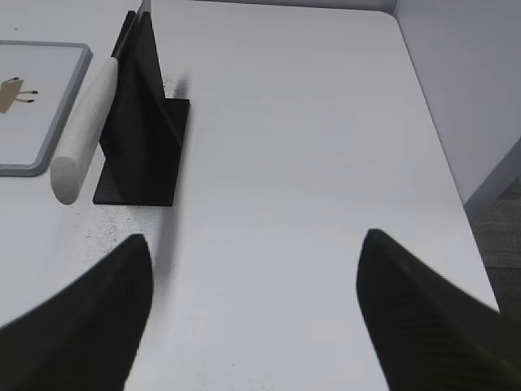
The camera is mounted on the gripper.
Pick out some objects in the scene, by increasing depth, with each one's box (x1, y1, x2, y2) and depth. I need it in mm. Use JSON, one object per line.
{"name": "white cylindrical tube", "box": [50, 57, 118, 204], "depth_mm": 255}
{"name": "black metal bookend", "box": [93, 11, 190, 206], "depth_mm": 385}
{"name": "gray rectangular tray", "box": [0, 41, 92, 177], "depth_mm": 500}

